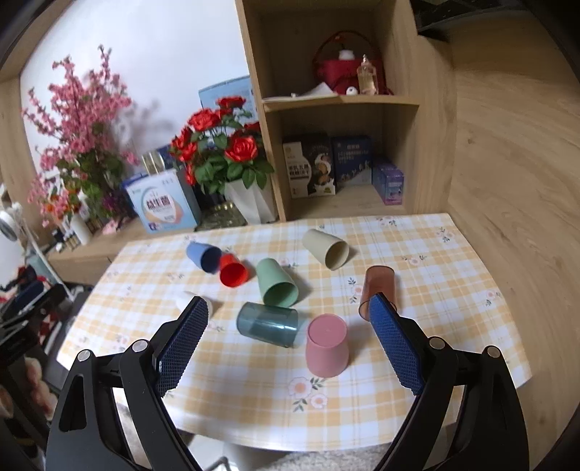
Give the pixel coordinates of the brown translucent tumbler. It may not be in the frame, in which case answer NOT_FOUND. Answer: [379, 286]
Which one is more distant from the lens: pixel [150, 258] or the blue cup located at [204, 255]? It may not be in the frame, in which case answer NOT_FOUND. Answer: pixel [150, 258]
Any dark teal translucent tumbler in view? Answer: yes
